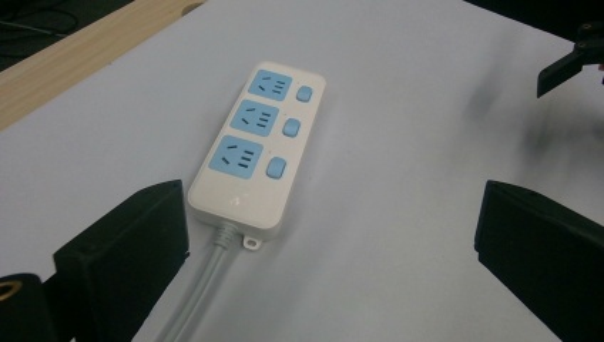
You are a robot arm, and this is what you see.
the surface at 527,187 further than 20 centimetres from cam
yes

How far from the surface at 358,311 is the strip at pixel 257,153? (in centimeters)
14.1 centimetres

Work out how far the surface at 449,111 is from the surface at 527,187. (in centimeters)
10.6 centimetres

